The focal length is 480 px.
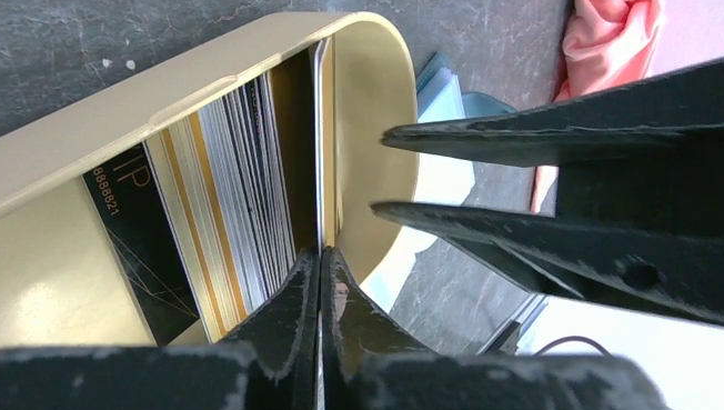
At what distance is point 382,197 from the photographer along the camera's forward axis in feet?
0.70

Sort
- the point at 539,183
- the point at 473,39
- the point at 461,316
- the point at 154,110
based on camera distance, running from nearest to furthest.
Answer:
the point at 154,110, the point at 473,39, the point at 461,316, the point at 539,183

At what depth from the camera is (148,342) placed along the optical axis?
6.43 inches

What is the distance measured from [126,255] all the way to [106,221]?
0.01 metres

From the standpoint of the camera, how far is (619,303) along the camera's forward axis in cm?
16.2

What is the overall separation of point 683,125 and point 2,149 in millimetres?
168

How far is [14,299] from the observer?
12.2 cm

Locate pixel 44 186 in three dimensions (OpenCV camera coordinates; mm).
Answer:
(-58, -3, 83)

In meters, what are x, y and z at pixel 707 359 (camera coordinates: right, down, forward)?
(0.494, 0.221, 0.726)

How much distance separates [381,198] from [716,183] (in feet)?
0.38

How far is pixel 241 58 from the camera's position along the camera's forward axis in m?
0.12

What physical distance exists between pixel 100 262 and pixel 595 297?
6.29 inches

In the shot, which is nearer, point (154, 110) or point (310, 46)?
point (154, 110)

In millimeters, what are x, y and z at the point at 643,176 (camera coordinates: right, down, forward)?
(91, -9, 162)

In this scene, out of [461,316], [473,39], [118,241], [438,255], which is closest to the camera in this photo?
[118,241]

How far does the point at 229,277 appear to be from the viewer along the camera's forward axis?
17.5cm

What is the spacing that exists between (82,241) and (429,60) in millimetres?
213

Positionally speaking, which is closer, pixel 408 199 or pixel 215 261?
pixel 215 261

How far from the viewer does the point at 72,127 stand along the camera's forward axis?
0.10m

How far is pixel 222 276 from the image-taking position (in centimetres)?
17.3

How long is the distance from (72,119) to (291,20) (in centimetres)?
7.3

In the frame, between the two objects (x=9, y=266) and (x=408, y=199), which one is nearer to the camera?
(x=9, y=266)

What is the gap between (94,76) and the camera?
0.413 feet
